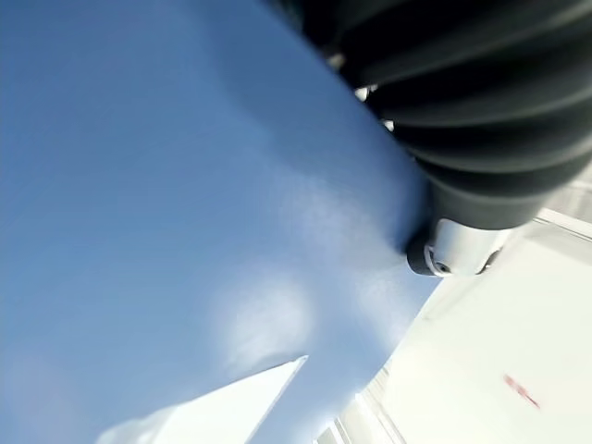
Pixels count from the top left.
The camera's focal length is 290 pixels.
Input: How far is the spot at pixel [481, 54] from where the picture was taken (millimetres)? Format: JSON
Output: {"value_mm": 49}
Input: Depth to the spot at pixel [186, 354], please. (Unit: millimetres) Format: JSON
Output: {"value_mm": 95}
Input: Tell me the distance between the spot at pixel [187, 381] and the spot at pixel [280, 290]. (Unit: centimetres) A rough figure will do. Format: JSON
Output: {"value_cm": 5}
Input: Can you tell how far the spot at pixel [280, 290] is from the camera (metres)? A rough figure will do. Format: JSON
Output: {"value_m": 0.09}
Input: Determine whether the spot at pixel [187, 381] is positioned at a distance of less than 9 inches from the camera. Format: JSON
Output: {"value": true}
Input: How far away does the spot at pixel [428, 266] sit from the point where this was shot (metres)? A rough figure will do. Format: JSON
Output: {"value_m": 0.11}
